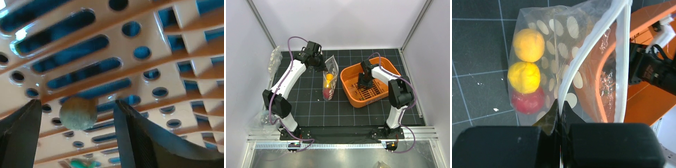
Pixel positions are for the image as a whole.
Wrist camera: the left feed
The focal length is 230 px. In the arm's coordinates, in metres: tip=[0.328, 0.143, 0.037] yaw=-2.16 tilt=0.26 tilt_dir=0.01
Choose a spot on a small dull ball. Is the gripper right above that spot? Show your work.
Small dull ball: pixel (78, 114)
Where the gripper would land: (77, 104)
Error right in the image ≈ 0.002 m
Error up in the image ≈ 0.000 m
Image right, in the arm's axes = (cos(yaw), sin(yaw)) = (cos(-2.16), sin(-2.16)) = (-0.556, -0.831)
Image up, in the arm's axes = (-sin(yaw), cos(yaw)) = (0.831, -0.556)
Move = error right × image right + error up × image up = 0.002 × (-0.556, -0.831) + 0.000 × (0.831, -0.556) = (-0.001, -0.002) m
Target = tip + move = (0.328, 0.143) + (-0.001, -0.002) = (0.327, 0.141) m
Distance to move = √((-0.001)² + (-0.002)²) = 0.002 m
Lined up (within 0.02 m)? 0.002 < 0.02, so yes
